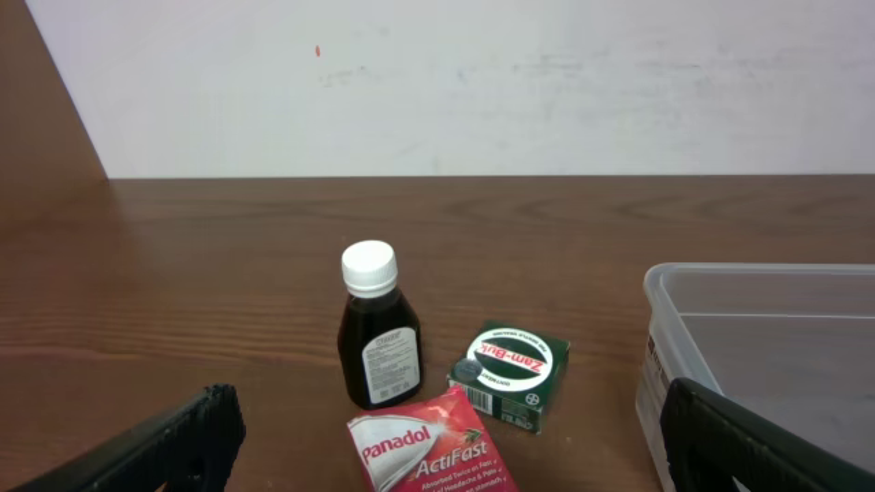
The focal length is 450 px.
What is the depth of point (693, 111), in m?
0.545
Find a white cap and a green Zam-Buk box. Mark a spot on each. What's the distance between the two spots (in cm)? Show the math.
White cap: pixel (369, 265), depth ≈ 24.3 cm
Green Zam-Buk box: pixel (509, 371), depth ≈ 28.2 cm
Offset in the image plane ≈ 10.7 cm
Depth offset = 28.2 - 24.3 = 3.9 cm
Distance = sqrt(offset in the image plane^2 + depth offset^2) = sqrt(10.7^2 + 3.9^2) = 11.4 cm
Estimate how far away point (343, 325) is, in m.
0.264
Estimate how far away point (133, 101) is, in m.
0.595
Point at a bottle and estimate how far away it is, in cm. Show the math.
Pixel: (378, 336)
Opposite edges: (341, 326), (419, 322)
Size in pixels = sqrt((419 - 341)^2 + (326 - 322)^2) = 78 px
Real size ≈ 4.8 cm
Distance from the camera = focal length * real size / size in pixels = 450 * 4.8 / 78 = 27.7 cm
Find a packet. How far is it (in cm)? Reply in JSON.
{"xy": [427, 450], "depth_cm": 22.7}
